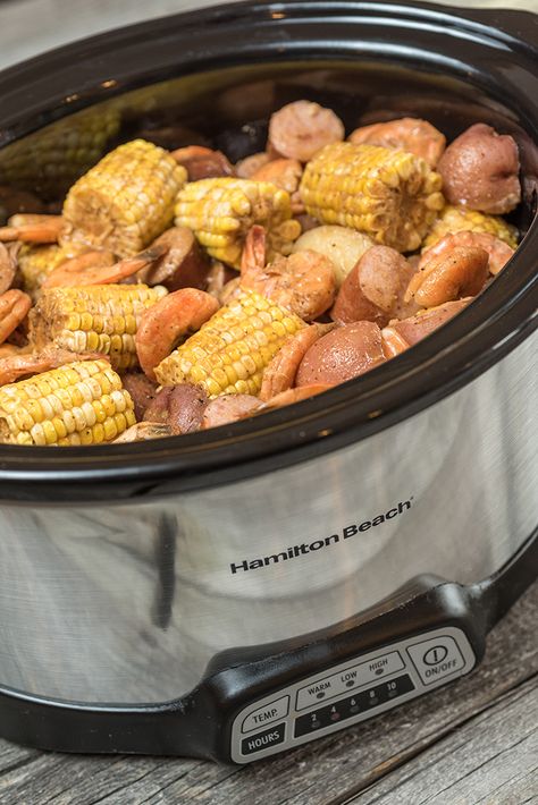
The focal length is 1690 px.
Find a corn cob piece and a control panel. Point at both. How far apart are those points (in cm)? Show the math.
Corn cob piece: at (232, 347), depth ~ 71.8 cm
Control panel: at (349, 692), depth ~ 70.2 cm
Offset across the image ~ 15.2 cm
Depth offset = 71.8 - 70.2 = 1.6 cm
Distance = sqrt(offset across the image**2 + depth offset**2) = sqrt(15.2**2 + 1.6**2) = 15.3 cm
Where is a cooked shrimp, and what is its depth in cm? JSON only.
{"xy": [100, 268], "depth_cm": 79.5}
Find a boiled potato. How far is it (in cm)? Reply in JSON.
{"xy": [336, 246], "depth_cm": 78.6}
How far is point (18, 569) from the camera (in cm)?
65.9
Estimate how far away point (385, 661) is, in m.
0.701
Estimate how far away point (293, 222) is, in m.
0.808
